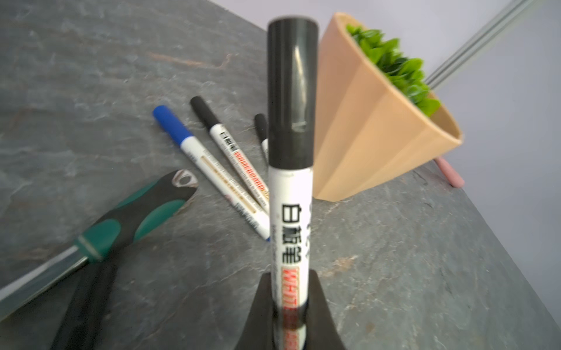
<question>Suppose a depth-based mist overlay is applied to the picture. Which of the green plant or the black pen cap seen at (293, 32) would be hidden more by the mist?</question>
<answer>the green plant</answer>
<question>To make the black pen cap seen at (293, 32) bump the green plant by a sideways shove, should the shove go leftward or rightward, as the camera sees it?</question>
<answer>rightward</answer>
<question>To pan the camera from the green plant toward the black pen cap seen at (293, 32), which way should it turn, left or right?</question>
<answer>left</answer>
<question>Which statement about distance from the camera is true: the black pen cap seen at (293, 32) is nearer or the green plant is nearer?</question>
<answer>the black pen cap is nearer</answer>
